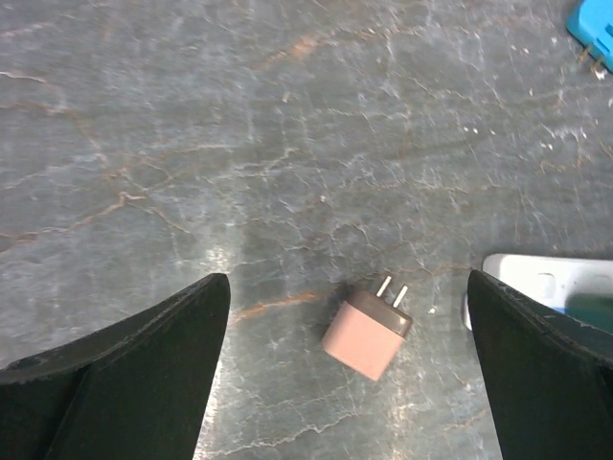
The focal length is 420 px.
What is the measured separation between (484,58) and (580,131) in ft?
0.305

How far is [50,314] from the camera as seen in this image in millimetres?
262

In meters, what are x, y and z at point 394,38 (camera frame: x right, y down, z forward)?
(0.063, -0.136, 0.288)

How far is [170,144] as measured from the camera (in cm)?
27.4

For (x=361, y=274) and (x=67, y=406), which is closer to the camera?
(x=67, y=406)

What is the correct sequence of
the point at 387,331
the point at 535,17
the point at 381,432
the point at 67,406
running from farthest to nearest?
the point at 535,17 → the point at 381,432 → the point at 387,331 → the point at 67,406

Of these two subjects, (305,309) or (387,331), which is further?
(305,309)

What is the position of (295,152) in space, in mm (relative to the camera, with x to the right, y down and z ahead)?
(-7, -51, 278)

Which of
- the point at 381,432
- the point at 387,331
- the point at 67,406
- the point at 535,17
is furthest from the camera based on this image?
the point at 535,17

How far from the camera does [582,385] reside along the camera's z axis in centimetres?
7.0

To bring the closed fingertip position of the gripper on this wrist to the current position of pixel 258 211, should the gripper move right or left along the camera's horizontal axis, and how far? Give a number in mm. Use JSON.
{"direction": "left", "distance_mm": 45}

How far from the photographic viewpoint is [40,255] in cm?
26.5

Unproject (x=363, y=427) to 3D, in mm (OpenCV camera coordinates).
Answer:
(38, 130, 267)

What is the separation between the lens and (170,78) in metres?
0.277

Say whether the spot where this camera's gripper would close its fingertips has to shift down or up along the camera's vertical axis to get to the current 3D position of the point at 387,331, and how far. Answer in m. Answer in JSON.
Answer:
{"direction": "down", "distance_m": 0.042}

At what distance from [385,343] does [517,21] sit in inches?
10.13

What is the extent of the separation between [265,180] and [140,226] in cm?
8.2

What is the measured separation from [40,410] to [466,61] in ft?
1.025

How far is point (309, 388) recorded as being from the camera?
0.878ft

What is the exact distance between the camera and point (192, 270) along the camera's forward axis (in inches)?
10.59

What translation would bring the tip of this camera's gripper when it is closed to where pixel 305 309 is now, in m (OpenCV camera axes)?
(-0.015, 0.032, 0.123)

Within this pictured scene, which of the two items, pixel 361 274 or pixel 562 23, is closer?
pixel 361 274

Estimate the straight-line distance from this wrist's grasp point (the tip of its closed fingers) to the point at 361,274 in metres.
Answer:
0.129

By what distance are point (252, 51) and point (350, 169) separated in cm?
10.2

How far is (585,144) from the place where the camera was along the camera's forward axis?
29.2 centimetres

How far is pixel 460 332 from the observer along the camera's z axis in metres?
0.276

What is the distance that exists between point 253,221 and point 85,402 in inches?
7.94
